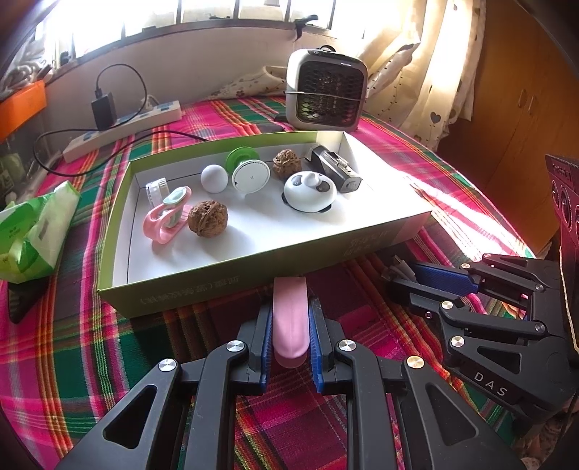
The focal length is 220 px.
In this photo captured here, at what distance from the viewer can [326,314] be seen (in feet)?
0.44

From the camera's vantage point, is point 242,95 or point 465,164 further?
point 465,164

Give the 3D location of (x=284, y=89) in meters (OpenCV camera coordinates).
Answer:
(-0.012, -0.378, 0.445)

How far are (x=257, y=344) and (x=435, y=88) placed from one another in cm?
98.0

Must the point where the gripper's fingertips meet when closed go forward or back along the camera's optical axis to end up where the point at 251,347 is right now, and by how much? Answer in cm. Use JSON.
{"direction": "back", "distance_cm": 5.1}

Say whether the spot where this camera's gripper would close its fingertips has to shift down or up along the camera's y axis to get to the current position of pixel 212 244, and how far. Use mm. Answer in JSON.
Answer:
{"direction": "up", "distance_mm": 36}

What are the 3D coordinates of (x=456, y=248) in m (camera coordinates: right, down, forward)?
(0.175, 0.003, 0.186)

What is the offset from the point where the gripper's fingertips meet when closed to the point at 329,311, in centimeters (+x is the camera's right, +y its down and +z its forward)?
(2.5, 0.7, 0.4)

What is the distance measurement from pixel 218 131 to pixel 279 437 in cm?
35.3

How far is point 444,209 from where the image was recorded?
0.23m

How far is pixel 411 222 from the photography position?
155 mm

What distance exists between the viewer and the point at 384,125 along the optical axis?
16.27 inches

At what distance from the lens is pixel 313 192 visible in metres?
0.18

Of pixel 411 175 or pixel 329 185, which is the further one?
pixel 411 175

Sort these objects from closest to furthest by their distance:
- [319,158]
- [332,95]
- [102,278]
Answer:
[102,278] < [319,158] < [332,95]

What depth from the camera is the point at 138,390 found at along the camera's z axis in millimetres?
49

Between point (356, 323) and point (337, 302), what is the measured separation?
0.062 feet

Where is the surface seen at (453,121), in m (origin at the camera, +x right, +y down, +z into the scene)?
(0.706, -0.535, 0.650)

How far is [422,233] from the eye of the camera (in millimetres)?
190

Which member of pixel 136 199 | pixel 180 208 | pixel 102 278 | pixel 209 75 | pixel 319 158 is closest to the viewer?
pixel 102 278

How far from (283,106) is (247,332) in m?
0.46

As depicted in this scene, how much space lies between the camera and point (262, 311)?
104 millimetres

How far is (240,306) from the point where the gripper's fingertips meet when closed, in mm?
29

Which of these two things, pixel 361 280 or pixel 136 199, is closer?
pixel 361 280

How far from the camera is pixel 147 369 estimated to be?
0.315ft

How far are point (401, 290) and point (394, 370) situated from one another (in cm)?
7.5

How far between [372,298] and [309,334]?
65 millimetres
